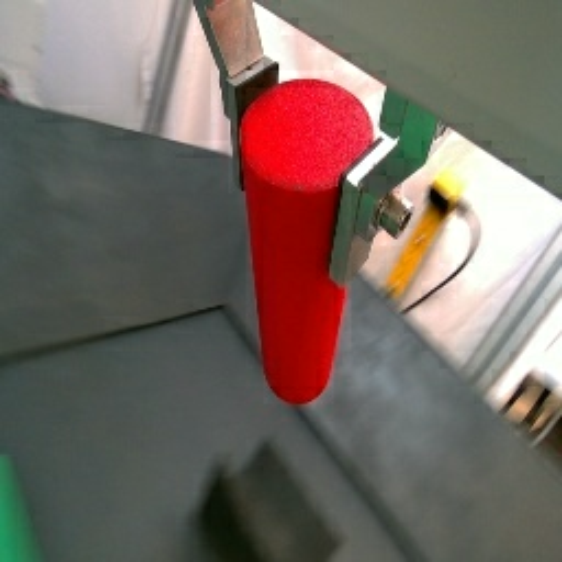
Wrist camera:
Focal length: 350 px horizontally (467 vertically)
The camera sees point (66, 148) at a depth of 41 centimetres.
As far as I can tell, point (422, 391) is 52 centimetres from the camera.
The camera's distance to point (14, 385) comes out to 35 centimetres.
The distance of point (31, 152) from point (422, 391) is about 57 centimetres.
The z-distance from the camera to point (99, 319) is 43 centimetres.
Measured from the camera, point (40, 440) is 32 centimetres away.
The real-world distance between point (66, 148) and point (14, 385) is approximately 21 centimetres.
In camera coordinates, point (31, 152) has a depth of 38 centimetres.
